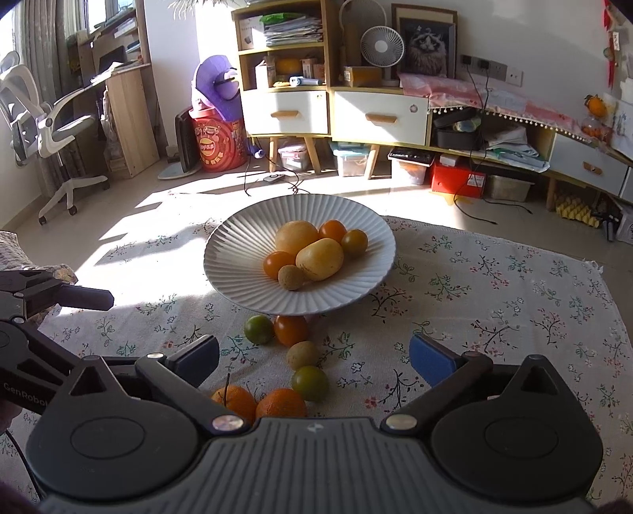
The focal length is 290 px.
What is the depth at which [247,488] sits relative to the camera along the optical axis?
0.125ft

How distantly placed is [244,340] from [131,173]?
1.759 m

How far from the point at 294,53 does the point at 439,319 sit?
4.103ft

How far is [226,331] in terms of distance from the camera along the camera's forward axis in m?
0.276

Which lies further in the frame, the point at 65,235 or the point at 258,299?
the point at 65,235

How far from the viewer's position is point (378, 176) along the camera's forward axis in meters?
1.216

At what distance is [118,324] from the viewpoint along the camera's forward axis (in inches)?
10.79

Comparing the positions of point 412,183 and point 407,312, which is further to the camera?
point 412,183

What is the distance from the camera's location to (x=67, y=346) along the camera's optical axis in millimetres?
247

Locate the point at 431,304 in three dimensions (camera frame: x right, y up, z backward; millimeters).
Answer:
(119, -36, -281)

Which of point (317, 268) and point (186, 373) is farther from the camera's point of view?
point (317, 268)

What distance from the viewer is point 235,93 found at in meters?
1.110

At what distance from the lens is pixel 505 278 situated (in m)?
0.304

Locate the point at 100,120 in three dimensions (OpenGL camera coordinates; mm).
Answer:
(-1268, 882, -1240)

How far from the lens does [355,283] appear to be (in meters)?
0.273

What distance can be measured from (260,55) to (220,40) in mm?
388

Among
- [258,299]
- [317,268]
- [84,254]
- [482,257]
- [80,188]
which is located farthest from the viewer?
[80,188]

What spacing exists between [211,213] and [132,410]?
414 millimetres

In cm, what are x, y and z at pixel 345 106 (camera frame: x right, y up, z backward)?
(11.8, 61.1, -98.7)

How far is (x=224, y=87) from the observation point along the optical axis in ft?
3.560

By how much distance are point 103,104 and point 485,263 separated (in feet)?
6.321

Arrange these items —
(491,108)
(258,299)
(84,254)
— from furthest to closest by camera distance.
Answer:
(84,254) > (491,108) > (258,299)

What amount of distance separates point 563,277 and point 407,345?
0.880 ft
